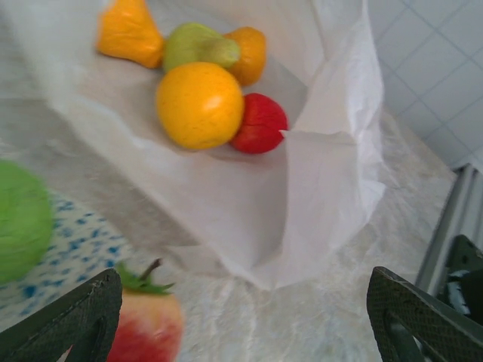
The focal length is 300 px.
### If the camera pans left, will the speckled plate at (75, 249) drift toward the middle of the frame?
A: no
B: yes
B

### Moving the speckled plate at (75, 249) away from the photo's centre by pulling: which side is the puller on, left or right?
A: left
B: right
A

